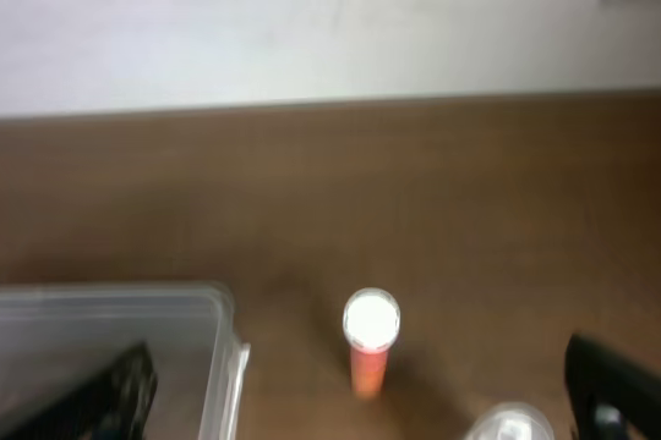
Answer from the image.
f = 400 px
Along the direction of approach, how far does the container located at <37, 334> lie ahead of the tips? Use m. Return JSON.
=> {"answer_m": 0.196}
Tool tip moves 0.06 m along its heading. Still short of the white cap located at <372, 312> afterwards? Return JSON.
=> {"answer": true}
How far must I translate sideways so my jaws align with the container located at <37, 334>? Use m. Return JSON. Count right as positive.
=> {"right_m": -0.268}
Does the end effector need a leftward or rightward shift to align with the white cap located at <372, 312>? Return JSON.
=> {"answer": "right"}
